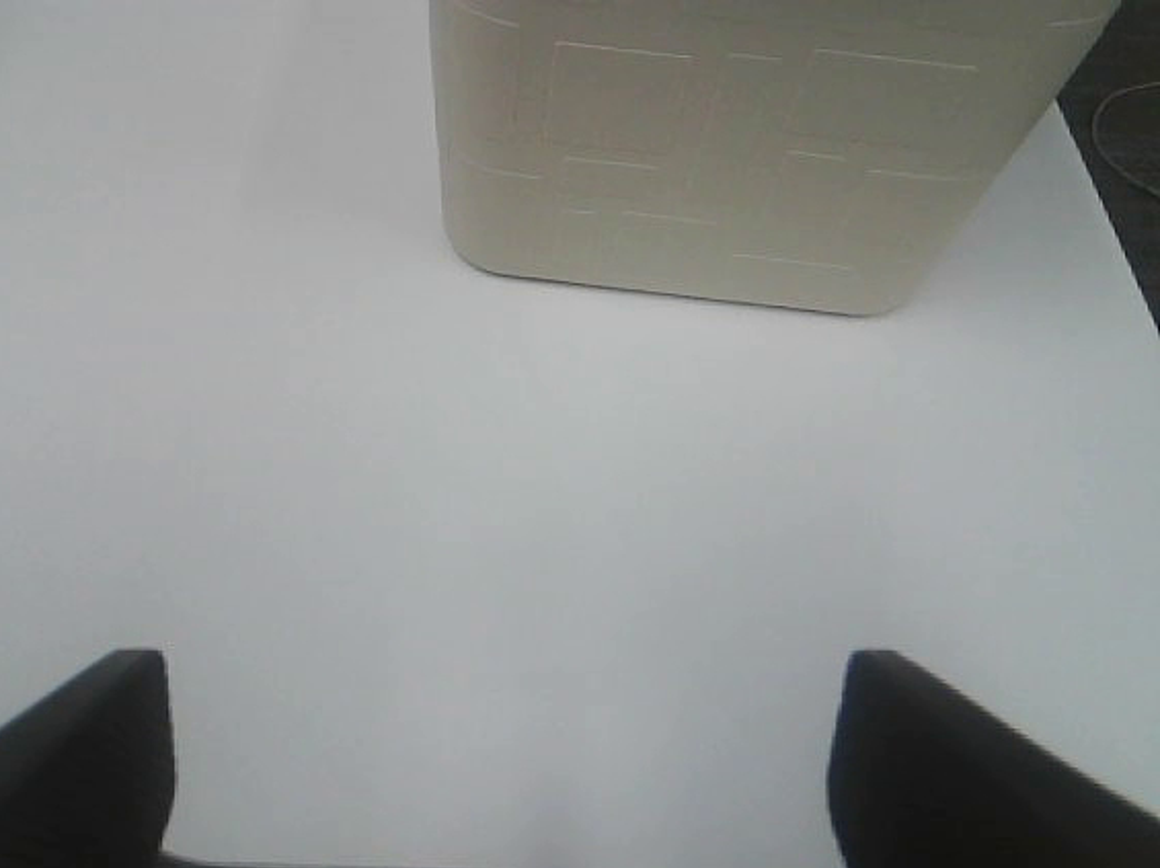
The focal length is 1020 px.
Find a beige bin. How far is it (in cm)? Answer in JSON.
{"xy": [750, 144], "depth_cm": 38.1}
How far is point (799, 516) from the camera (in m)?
0.40
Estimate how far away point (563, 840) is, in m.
0.33
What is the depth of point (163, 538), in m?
0.39
